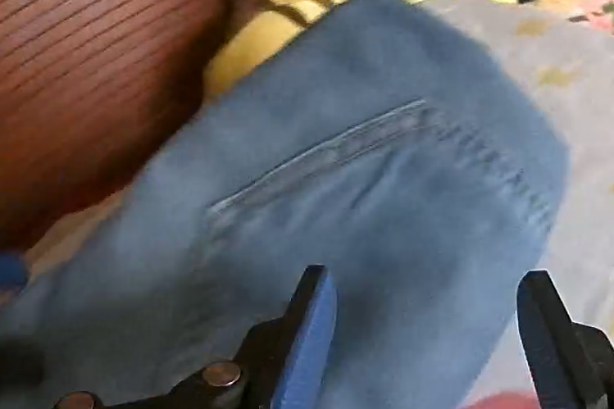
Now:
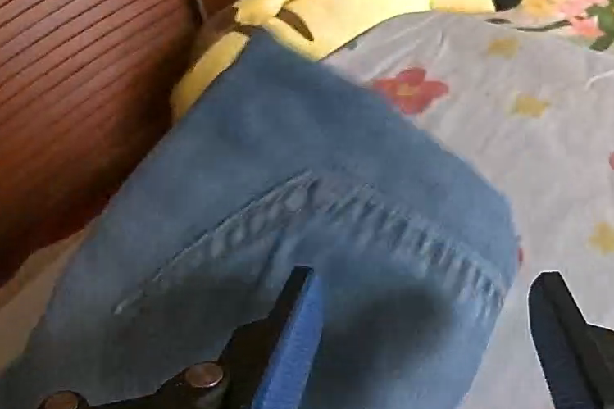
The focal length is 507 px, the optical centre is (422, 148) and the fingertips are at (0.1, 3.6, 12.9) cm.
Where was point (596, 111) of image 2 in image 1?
out of view
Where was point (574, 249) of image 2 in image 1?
[596, 196]
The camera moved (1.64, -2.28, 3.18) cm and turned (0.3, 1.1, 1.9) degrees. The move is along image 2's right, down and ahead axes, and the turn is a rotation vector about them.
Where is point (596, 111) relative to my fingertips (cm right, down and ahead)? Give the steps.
In image 1: out of view, so can't triangulate
Depth by eye ~ 29.4 cm
Right of the camera ~ 10.5 cm
Down from the camera ~ -2.2 cm
Offset = (right, down, depth) - fingertips = (10.5, -2.2, 29.4) - (0.1, 3.6, 12.9) = (10.4, -5.8, 16.5) cm
Between the fingers? no
